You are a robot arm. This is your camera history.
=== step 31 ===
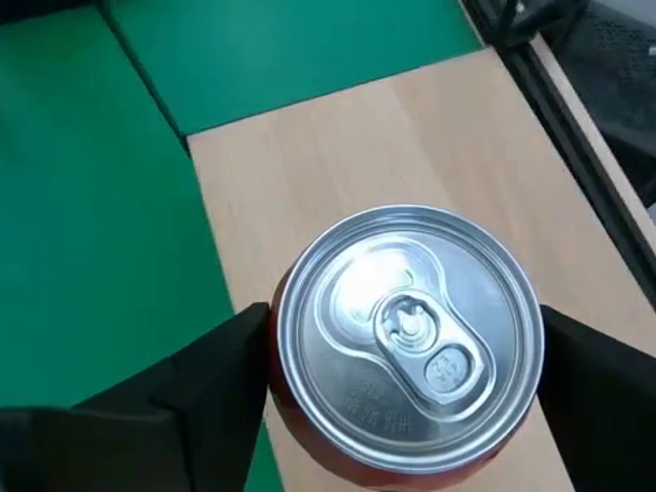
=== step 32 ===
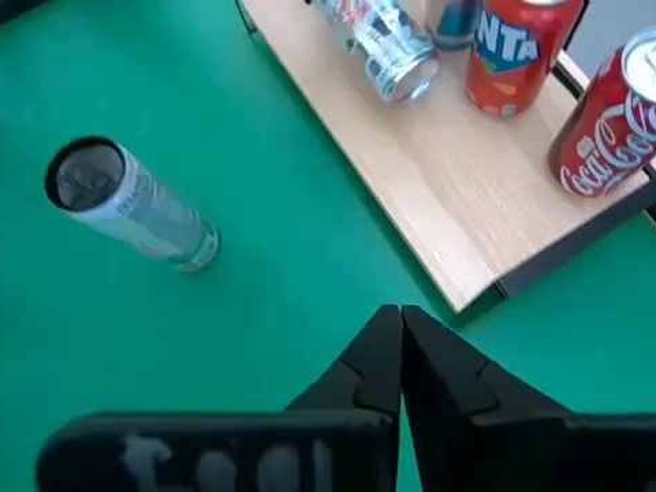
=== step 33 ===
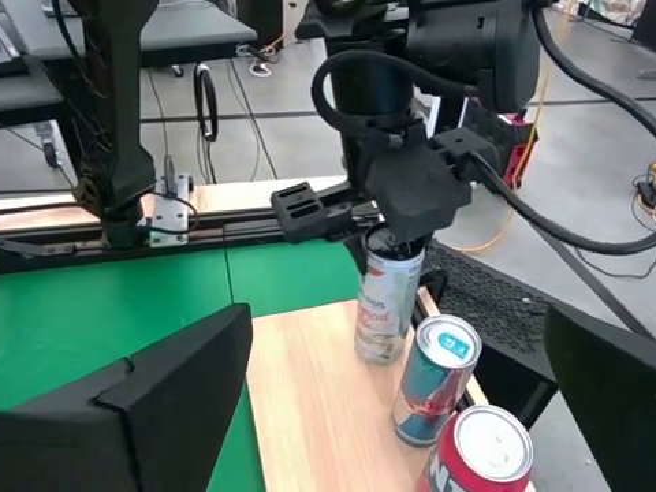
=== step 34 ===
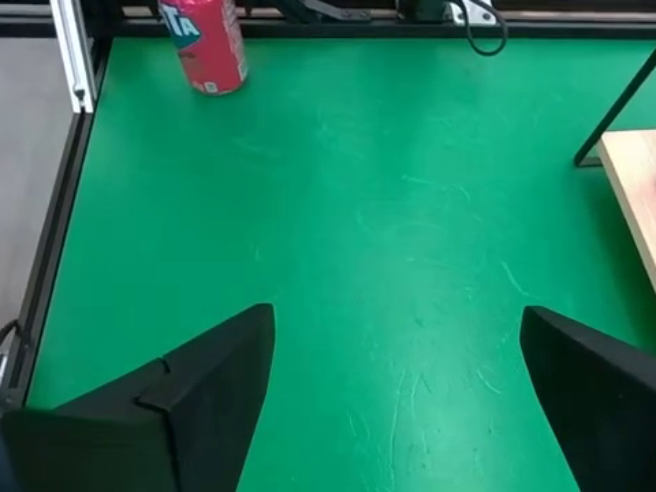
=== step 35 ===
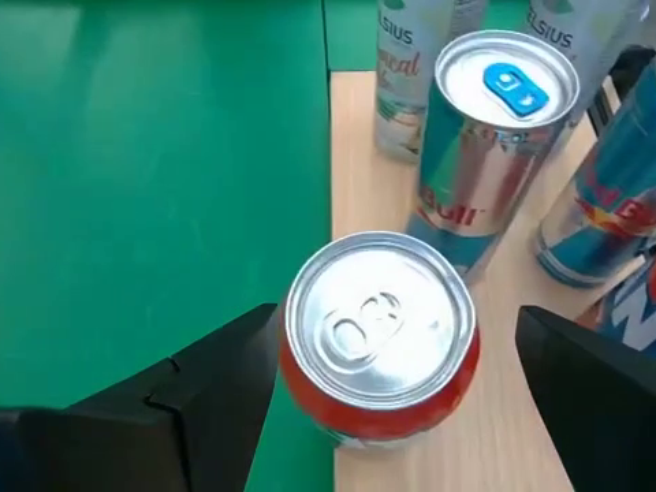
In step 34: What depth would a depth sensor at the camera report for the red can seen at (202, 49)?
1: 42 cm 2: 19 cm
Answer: 1
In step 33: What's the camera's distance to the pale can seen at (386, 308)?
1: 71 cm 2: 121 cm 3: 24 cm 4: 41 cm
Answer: 4
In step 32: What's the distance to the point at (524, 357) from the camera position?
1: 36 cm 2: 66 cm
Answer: 1
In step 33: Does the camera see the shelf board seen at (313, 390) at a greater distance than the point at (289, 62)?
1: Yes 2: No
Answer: 2
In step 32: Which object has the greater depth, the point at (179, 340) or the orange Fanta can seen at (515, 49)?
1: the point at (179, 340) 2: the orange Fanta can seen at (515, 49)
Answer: 1
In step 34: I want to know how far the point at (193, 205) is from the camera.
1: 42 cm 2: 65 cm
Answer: 1
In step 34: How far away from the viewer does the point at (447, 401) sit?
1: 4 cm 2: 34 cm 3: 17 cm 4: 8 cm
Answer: 2
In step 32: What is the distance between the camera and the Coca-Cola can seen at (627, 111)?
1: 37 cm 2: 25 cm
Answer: 2
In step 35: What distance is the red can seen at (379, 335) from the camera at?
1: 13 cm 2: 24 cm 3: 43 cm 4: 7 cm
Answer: 1
